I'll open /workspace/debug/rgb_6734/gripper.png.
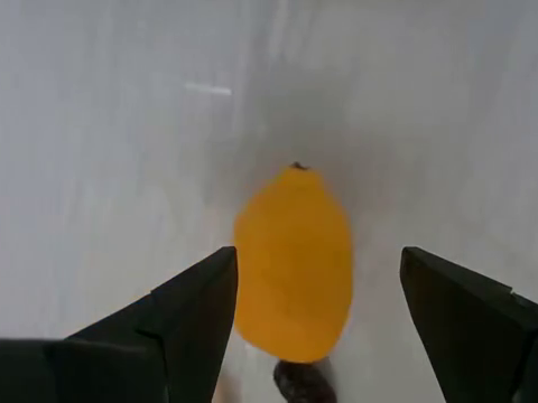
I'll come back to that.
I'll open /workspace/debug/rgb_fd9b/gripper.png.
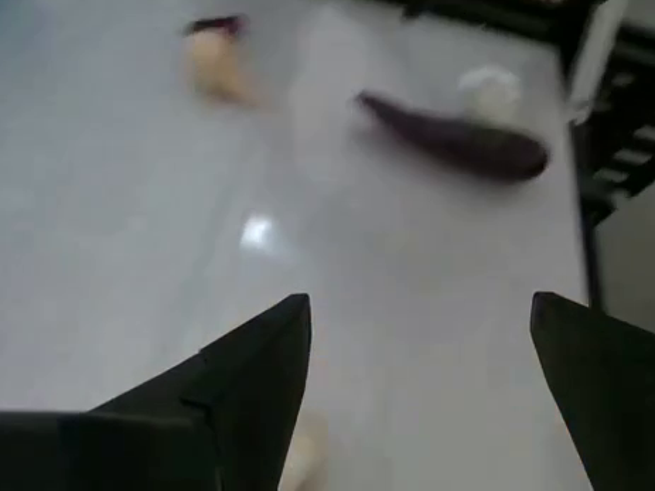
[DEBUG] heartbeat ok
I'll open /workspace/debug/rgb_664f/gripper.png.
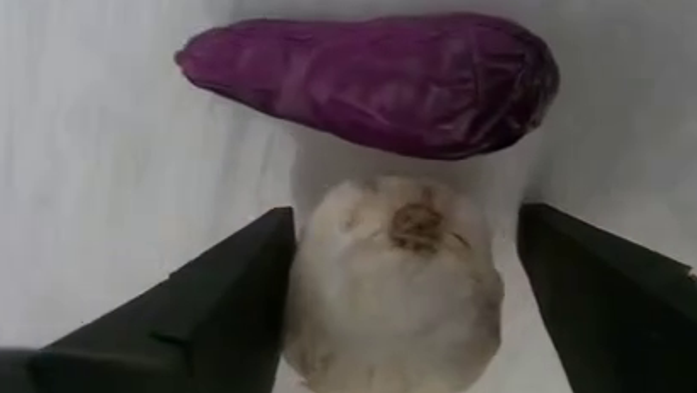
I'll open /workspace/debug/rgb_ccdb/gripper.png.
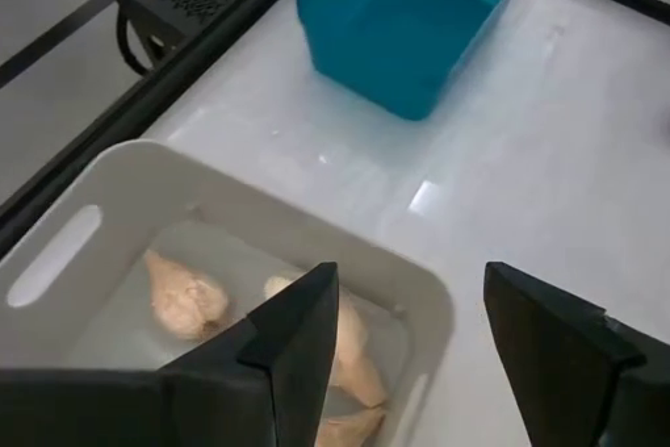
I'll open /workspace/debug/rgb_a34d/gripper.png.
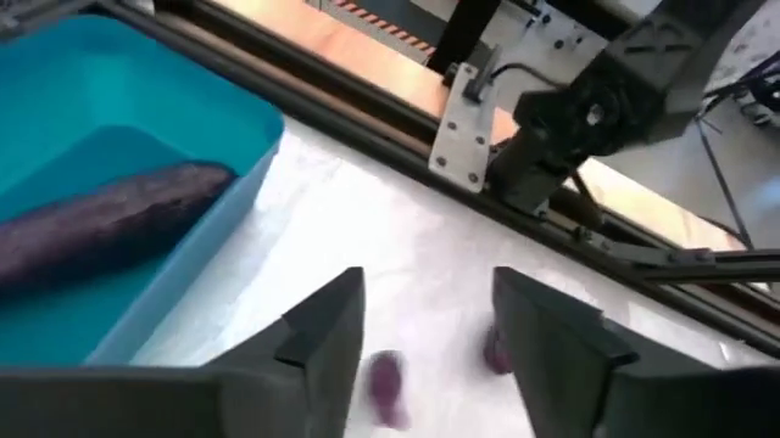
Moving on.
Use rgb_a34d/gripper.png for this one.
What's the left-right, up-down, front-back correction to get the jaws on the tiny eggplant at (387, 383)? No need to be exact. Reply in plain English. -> In the tool frame, the tiny eggplant at (387, 383) is offset from the fingertips by 0.01 m left, 0.10 m down and 0.08 m forward.
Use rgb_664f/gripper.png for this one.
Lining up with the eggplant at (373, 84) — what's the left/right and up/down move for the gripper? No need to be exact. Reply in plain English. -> In the wrist camera view, aligning the jaws with the eggplant at (373, 84) takes a move of 0.01 m left and 0.04 m up.
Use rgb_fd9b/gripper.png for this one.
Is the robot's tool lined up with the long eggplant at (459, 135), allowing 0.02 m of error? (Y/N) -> N
